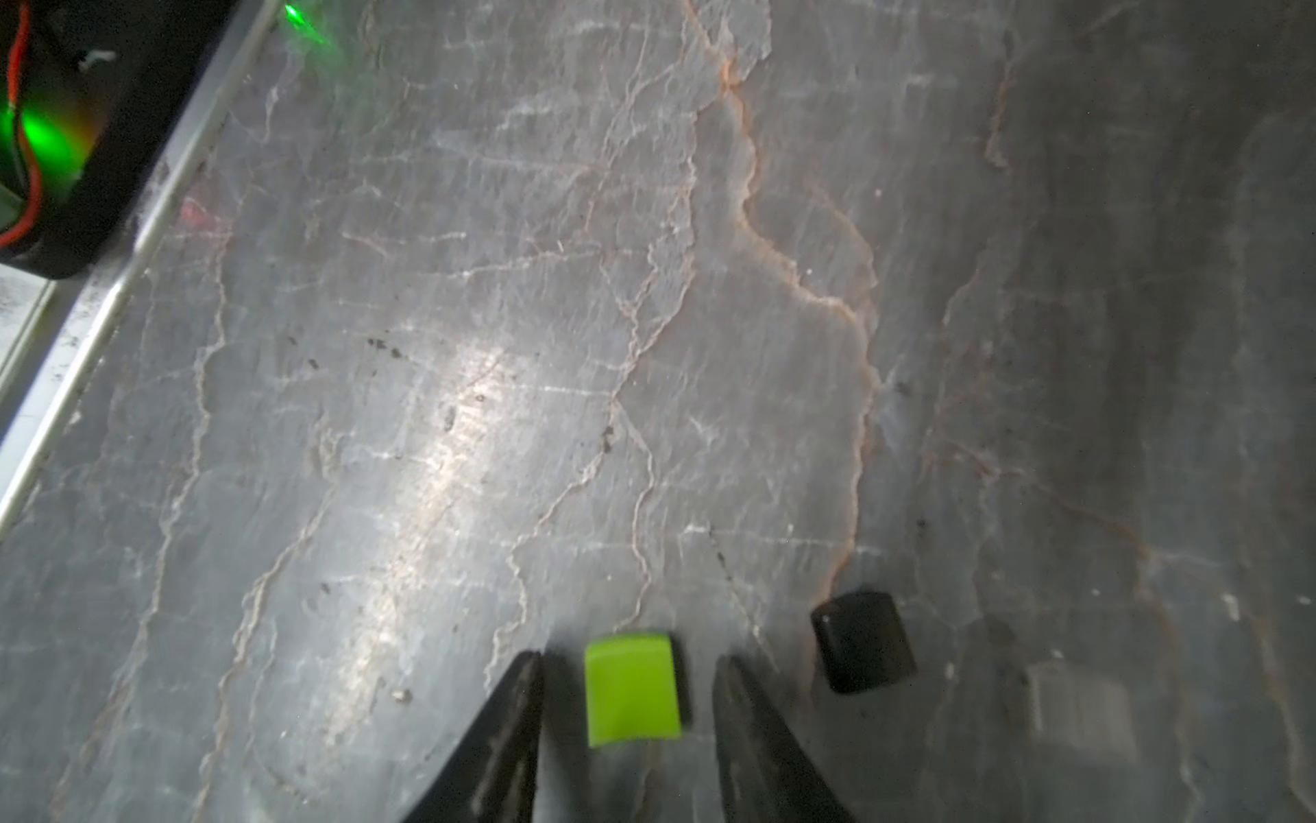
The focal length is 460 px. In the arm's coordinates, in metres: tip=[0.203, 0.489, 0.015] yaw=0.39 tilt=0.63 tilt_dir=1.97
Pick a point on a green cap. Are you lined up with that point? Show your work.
Green cap: at (630, 688)
Spot straight below the gripper: (637, 675)
Gap right in the image ≈ -0.001 m
Gap up in the image ≈ -0.001 m
Image right, in the arm's axes = (cos(yaw), sin(yaw)) = (cos(0.39), sin(0.39)) = (0.925, 0.380)
Image up, in the arm's axes = (-sin(yaw), cos(yaw)) = (-0.380, 0.925)
Move = gap right * image right + gap up * image up = -0.001 * (0.925, 0.380) + (-0.001) * (-0.380, 0.925) = (-0.001, -0.001) m
Goal = tip + move = (0.203, 0.489) + (-0.001, -0.001) = (0.202, 0.488) m
Length of the move = sqrt((-0.001)^2 + (-0.001)^2) = 0.001 m
Lined up (within 0.02 m)? 0.001 < 0.02, so yes
